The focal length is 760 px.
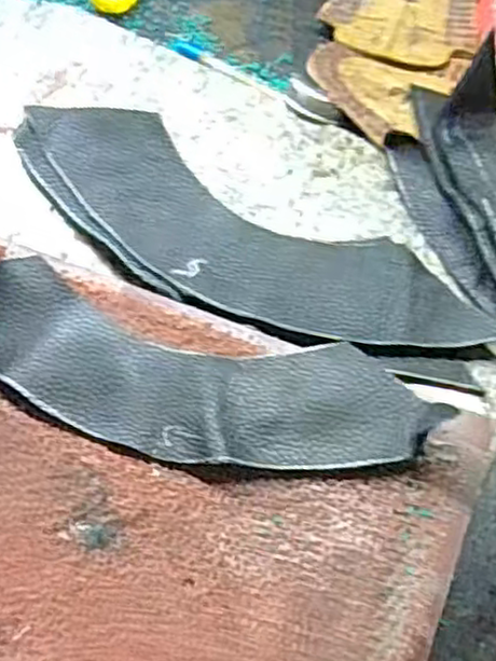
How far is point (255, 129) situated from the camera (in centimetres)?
41.2

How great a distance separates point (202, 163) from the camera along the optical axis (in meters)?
0.396

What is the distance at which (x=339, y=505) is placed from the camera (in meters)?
0.304

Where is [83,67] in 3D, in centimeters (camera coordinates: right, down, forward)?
(-9.3, -14.7, 43.1)

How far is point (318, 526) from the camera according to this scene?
0.982 ft

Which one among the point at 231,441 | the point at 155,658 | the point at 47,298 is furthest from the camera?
the point at 47,298

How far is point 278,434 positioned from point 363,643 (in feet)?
0.283

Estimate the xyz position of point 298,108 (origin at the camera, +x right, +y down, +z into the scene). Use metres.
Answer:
(0.026, -0.118, 0.418)

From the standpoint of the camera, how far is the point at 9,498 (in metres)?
0.300

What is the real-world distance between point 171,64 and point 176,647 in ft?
1.010

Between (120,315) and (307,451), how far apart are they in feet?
0.339

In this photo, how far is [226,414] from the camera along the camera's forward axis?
311 mm

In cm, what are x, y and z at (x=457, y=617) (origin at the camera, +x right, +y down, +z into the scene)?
(8.9, 12.2, 32.2)

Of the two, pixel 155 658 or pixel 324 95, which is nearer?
pixel 155 658

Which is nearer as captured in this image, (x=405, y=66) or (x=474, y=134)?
(x=474, y=134)

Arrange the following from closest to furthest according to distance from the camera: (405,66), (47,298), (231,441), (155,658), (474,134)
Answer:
(155,658) → (231,441) → (47,298) → (474,134) → (405,66)

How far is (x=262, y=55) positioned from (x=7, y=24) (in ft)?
0.489

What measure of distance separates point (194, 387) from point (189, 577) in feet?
0.255

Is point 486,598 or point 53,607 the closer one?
point 53,607

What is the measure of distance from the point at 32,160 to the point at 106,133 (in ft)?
0.131

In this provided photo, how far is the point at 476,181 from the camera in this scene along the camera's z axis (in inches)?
14.71

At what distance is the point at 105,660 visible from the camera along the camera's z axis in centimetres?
27.6

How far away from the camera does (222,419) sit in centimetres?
30.9
